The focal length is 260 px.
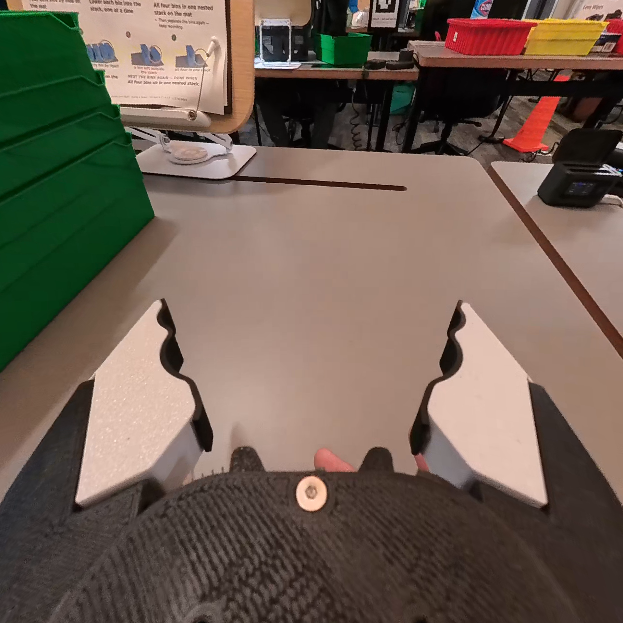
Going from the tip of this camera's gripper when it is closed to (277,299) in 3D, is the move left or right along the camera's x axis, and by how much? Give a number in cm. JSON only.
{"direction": "left", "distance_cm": 3.5}

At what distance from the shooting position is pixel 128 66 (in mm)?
356

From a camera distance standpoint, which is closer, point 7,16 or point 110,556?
point 110,556

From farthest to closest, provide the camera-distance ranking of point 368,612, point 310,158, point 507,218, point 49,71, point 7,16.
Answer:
point 310,158, point 507,218, point 49,71, point 7,16, point 368,612

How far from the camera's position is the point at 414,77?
1249mm

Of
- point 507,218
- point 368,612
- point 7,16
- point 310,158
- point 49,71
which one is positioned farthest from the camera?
point 310,158

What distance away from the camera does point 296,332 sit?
0.25m

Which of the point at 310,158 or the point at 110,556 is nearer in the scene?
the point at 110,556

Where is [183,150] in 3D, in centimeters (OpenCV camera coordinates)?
(-25.3, -31.8, 51.7)

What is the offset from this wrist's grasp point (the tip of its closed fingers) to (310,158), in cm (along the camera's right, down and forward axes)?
(-0.2, -29.7, 37.9)

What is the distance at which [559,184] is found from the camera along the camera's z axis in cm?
39.2

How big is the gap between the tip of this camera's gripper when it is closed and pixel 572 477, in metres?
0.12

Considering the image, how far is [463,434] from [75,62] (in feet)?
1.35

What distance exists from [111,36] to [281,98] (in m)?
1.53

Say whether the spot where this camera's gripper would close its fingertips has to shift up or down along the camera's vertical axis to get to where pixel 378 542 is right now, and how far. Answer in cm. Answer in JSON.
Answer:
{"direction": "down", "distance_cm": 5.3}

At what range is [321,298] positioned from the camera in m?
0.28

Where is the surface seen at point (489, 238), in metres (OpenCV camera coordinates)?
(0.238, -0.097, 0.348)

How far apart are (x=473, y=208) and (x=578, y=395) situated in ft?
0.98

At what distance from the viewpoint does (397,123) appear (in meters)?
3.11

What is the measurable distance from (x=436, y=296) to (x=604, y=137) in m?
0.40

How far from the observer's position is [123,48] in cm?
35.1

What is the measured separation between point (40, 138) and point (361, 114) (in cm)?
370.7

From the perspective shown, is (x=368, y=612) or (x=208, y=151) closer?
(x=368, y=612)

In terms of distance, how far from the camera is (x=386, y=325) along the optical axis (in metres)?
0.25

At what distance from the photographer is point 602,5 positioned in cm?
132.7

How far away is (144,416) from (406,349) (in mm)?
211

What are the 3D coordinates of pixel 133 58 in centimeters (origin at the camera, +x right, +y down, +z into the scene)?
(-24.1, -34.2, 35.3)
